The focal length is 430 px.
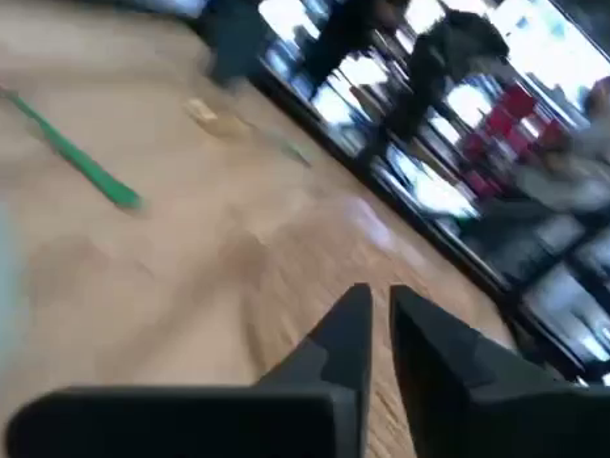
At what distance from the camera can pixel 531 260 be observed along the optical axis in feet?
2.364

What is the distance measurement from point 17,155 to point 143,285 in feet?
0.383

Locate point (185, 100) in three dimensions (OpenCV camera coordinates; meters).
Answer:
(-0.135, -0.147, 0.500)

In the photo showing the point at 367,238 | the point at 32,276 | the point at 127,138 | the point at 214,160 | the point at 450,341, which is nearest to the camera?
the point at 450,341

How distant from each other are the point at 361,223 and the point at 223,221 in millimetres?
217

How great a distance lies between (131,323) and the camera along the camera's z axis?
0.244 meters

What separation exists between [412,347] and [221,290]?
24.2 centimetres

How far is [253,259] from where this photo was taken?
355 millimetres

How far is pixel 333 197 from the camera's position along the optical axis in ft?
1.828

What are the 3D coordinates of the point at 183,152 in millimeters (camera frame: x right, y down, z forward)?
(-113, -71, 412)

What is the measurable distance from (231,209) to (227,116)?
0.648 ft

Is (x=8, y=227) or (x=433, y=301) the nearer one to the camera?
(x=8, y=227)

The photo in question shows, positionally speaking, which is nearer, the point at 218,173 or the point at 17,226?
the point at 17,226

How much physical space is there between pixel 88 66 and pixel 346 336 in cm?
44.0

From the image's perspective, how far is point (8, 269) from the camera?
0.739ft

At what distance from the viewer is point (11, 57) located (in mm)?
356

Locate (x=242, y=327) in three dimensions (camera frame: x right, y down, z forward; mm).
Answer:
(-42, 66, 291)

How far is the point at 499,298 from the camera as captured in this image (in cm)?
73.4

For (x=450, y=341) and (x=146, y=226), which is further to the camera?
(x=146, y=226)

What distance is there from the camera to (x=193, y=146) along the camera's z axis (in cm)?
43.3

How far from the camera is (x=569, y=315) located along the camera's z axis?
77.5cm

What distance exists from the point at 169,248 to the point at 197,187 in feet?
0.301

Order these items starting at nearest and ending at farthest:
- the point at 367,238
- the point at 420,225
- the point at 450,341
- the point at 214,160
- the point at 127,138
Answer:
the point at 450,341
the point at 127,138
the point at 214,160
the point at 367,238
the point at 420,225
